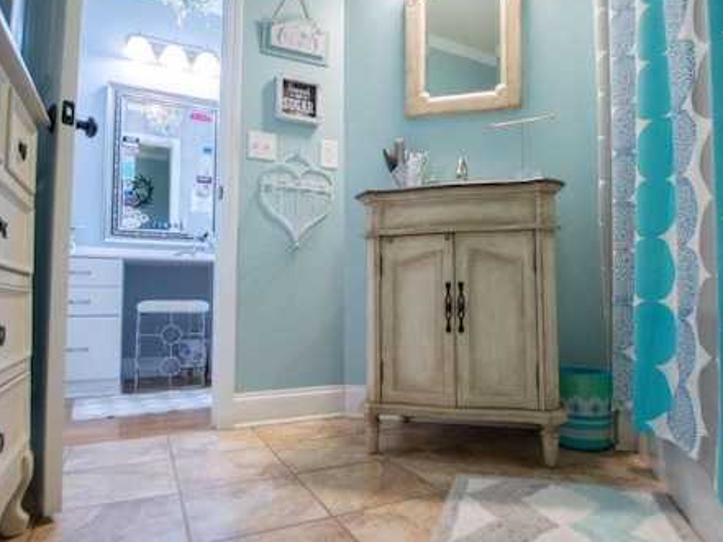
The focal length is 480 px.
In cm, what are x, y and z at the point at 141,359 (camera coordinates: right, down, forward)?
(-152, 61, 339)

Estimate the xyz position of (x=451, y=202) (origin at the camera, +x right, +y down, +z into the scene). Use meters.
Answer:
(0.30, -0.23, 1.58)

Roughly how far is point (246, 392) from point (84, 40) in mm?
2853

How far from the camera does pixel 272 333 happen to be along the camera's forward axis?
6.84 feet

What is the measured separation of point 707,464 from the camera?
0.86m

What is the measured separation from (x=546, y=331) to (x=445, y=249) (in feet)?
1.34

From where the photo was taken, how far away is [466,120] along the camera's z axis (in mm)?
2068

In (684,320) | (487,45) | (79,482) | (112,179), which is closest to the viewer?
(684,320)

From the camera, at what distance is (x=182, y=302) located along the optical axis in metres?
3.22

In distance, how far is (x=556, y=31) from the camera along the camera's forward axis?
1.97 meters

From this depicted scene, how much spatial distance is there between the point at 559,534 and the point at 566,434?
27.5 inches

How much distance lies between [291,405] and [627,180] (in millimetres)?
1545

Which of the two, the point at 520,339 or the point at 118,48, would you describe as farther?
the point at 118,48

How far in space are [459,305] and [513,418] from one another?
1.25ft

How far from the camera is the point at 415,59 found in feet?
6.92

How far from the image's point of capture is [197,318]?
3523 mm

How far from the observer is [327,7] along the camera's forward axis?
225 cm

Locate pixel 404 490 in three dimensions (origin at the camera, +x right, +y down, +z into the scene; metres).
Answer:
(0.12, 0.59, 1.29)

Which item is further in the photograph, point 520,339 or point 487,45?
point 487,45

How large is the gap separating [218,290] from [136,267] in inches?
68.8

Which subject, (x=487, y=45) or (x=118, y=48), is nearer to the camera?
(x=487, y=45)

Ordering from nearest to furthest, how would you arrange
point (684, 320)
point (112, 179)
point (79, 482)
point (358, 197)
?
1. point (684, 320)
2. point (79, 482)
3. point (358, 197)
4. point (112, 179)

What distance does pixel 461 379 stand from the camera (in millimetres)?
1524
